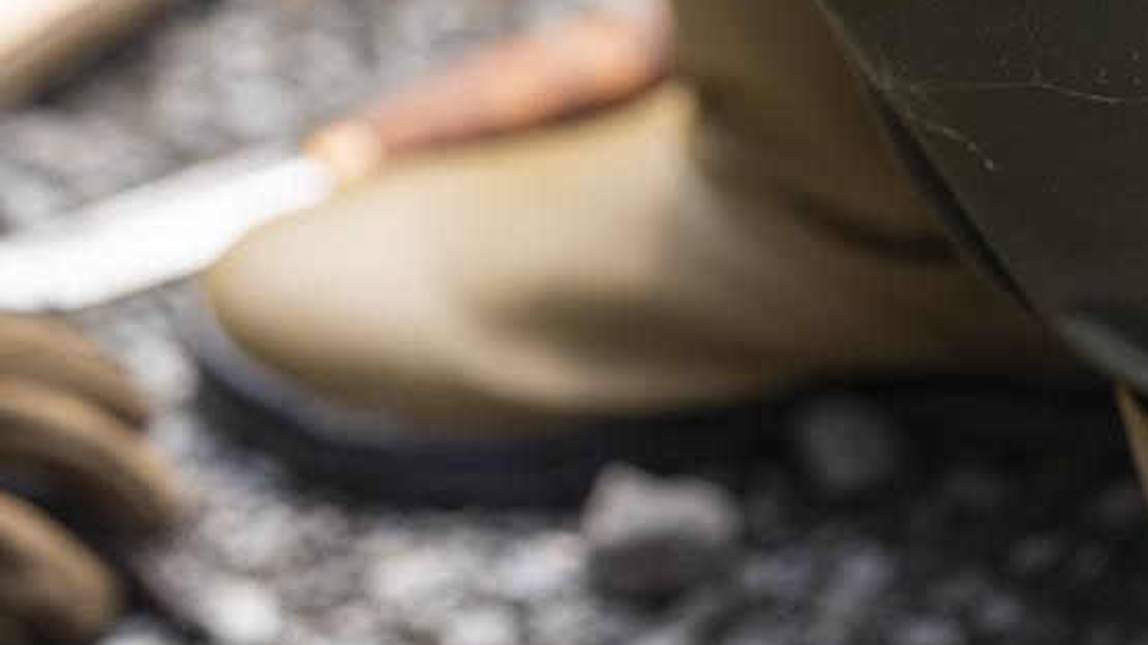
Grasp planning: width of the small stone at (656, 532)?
Maybe 47 mm.
